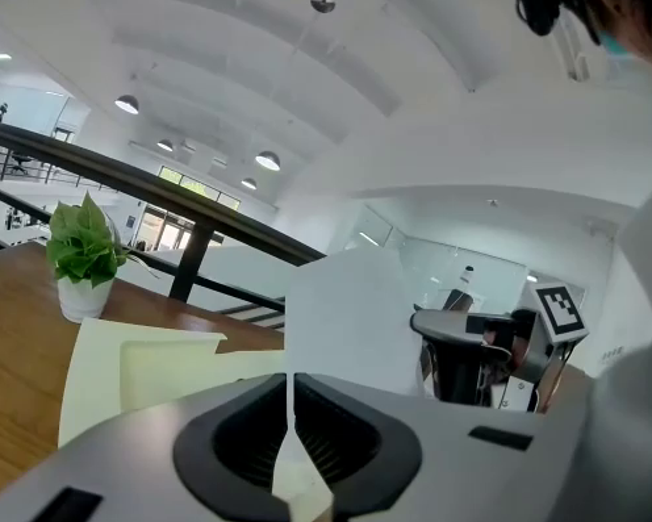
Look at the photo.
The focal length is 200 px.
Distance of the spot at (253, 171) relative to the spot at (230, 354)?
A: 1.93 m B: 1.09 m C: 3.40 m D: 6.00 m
D
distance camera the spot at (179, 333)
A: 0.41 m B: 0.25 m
B
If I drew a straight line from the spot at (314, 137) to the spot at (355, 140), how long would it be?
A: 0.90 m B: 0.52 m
A
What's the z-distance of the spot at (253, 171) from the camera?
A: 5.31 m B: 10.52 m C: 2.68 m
A
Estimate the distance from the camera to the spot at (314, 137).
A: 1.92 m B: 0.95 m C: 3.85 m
C
